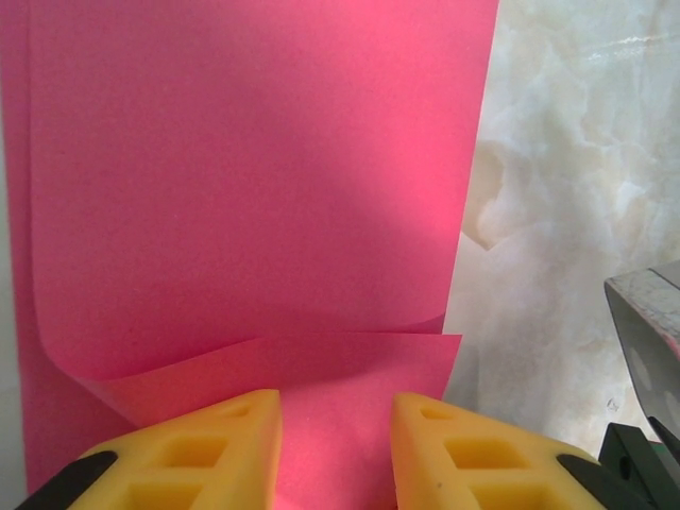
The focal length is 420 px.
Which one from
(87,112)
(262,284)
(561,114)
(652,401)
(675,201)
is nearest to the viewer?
(87,112)

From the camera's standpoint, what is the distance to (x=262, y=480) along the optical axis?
7.5 centimetres

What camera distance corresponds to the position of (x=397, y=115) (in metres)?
0.094

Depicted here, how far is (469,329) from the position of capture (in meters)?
0.126

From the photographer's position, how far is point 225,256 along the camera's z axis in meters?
0.081

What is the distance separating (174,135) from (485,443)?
0.074 m

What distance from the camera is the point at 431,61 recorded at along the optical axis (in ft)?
0.312

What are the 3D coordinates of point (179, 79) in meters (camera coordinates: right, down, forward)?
(-0.026, -0.030, 0.069)

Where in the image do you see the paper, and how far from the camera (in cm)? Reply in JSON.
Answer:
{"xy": [256, 191], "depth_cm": 8.1}

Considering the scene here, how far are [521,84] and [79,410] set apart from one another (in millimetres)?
128

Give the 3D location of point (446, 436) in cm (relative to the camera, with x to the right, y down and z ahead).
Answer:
(1.9, 3.0, 6.9)

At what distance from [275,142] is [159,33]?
0.086ft

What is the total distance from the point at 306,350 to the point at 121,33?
2.68 inches

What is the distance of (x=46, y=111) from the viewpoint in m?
0.061

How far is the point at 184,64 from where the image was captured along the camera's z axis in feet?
0.225

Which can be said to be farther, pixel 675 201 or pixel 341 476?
pixel 675 201

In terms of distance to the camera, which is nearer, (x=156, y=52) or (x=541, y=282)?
(x=156, y=52)

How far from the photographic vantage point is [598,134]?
14.0 cm
